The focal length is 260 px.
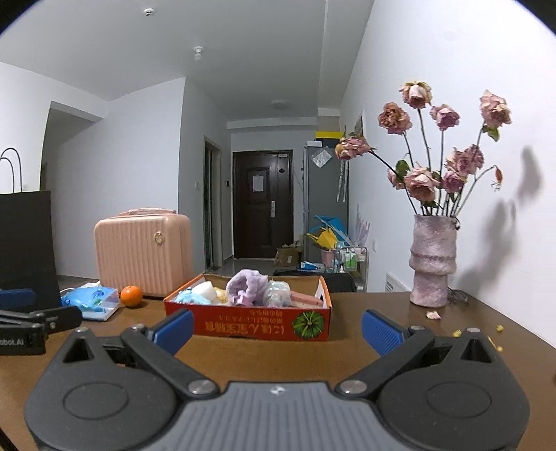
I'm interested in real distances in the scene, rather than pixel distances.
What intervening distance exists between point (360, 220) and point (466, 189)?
1.821m

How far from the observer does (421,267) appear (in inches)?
23.15

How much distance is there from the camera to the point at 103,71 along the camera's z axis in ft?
6.415

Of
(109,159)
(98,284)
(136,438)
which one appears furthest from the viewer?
(109,159)

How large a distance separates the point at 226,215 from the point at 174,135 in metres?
2.073

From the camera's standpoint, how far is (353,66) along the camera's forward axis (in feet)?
7.156

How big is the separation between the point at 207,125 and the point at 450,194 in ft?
12.355

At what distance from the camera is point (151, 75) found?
234.9cm

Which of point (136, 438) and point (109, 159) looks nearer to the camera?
point (136, 438)

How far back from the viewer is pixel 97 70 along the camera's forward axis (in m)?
1.900

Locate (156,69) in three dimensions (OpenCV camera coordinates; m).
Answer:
(-1.434, -2.143, 2.243)

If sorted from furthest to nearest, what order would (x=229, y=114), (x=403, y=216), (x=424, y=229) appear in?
(x=229, y=114), (x=403, y=216), (x=424, y=229)

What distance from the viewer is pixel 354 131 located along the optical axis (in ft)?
7.670

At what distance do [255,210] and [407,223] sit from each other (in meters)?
3.902

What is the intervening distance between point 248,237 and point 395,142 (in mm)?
3959

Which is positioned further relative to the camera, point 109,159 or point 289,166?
point 289,166

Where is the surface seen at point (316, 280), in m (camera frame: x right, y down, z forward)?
(0.099, 0.079, 0.674)

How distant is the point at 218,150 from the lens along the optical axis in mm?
4064

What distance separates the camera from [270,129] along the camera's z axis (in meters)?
4.607

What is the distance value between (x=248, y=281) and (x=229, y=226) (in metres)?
4.450

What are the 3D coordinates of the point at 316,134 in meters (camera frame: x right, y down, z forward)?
(0.504, -1.530, 3.156)

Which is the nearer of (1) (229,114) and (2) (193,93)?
(2) (193,93)

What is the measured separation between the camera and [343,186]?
306.1 centimetres
